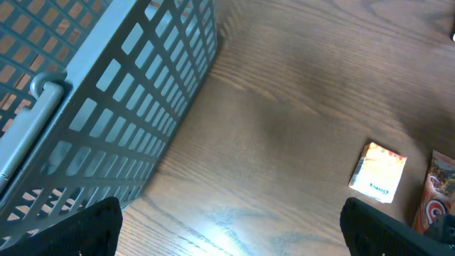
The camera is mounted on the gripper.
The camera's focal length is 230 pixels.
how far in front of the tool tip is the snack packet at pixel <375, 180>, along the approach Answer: about 0.192 m
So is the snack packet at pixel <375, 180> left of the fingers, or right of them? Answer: right
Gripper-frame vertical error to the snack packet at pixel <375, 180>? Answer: down 0.139 m
